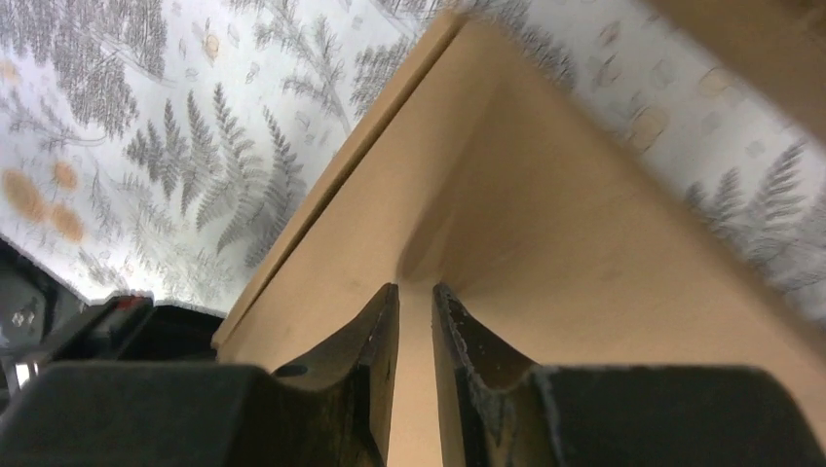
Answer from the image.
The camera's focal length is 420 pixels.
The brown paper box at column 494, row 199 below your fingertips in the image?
No.

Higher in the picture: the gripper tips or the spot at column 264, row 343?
The gripper tips are higher in the picture.

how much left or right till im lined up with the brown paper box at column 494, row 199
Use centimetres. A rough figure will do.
3 centimetres to the right to line up with the brown paper box at column 494, row 199.

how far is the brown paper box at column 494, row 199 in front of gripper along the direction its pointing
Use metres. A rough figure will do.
About 0.03 metres.

